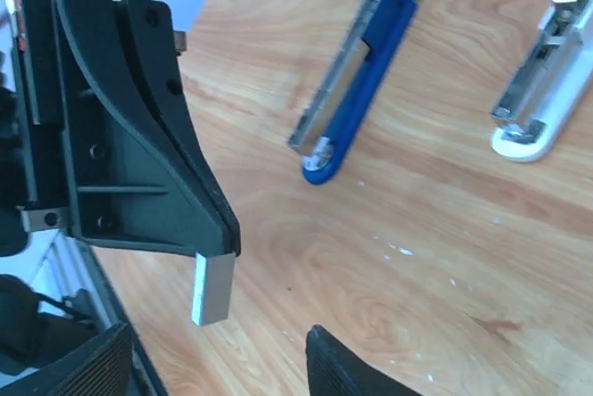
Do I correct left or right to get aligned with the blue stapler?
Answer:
right
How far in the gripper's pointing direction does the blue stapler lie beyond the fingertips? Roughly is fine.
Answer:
approximately 25 cm
